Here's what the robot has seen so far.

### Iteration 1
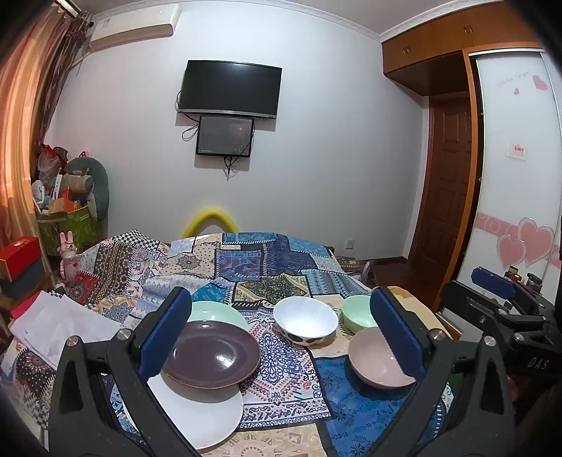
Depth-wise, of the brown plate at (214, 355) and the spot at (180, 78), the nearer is the brown plate at (214, 355).
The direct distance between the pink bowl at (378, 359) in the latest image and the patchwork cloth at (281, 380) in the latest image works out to 195 mm.
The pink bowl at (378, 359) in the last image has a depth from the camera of 338 mm.

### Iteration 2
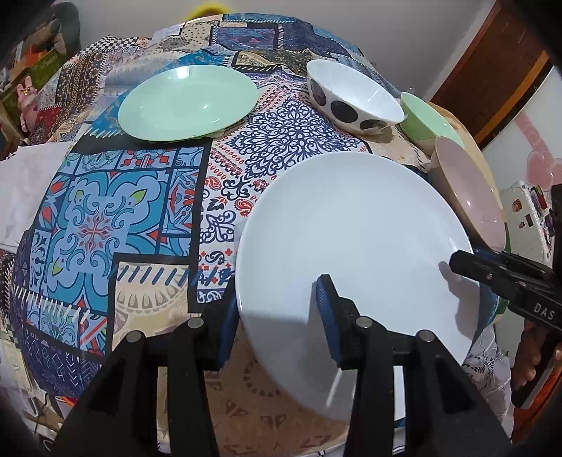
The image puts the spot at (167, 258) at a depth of 140 mm.

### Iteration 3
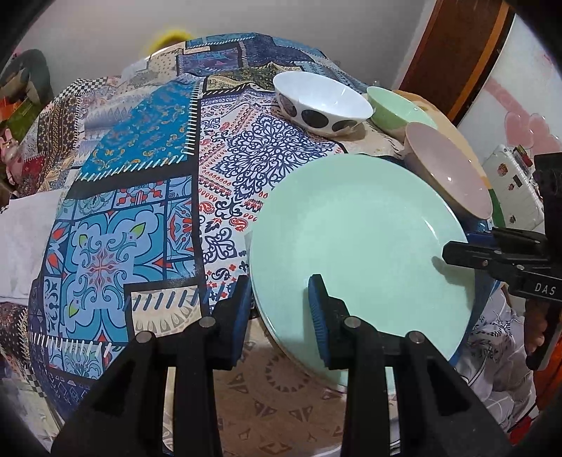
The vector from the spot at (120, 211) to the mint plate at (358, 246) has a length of 222 mm.
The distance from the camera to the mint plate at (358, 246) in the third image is 144 mm.

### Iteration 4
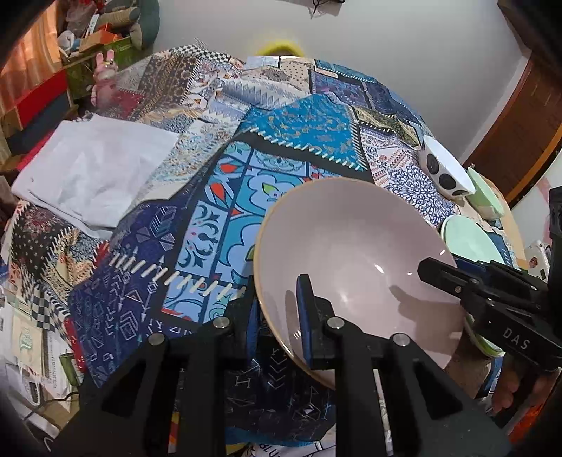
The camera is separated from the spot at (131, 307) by 117 mm.
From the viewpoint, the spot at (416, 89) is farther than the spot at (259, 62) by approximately 610 mm.

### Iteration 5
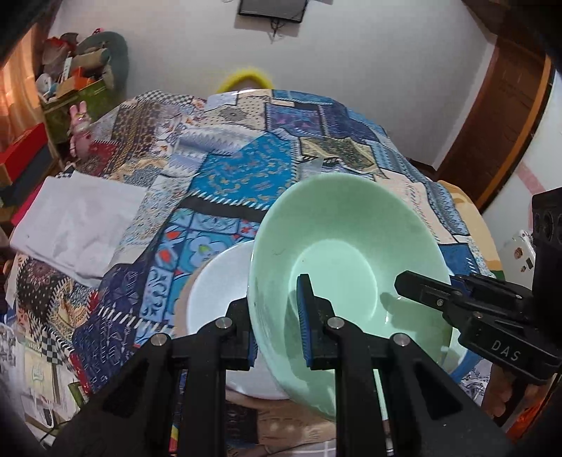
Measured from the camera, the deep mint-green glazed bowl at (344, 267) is 144 mm away.
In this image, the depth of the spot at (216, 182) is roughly 330 mm.
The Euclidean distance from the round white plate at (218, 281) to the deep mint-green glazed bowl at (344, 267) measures 104 mm.
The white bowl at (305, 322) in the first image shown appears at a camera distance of 471 mm.
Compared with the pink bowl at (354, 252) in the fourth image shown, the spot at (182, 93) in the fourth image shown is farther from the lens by 396 mm.
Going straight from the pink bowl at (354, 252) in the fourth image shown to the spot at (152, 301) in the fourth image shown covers 155 mm.
